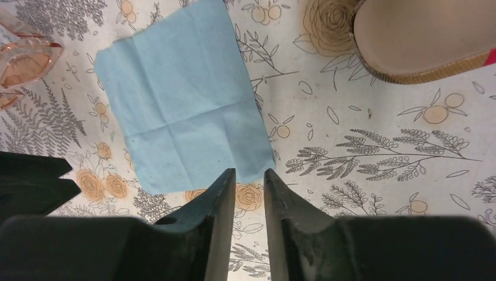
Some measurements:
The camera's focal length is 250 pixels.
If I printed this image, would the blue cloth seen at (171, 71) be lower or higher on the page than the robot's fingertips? higher
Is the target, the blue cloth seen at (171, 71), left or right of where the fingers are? left
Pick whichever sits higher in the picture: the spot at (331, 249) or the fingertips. the fingertips
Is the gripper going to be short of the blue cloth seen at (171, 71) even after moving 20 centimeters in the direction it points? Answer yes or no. no
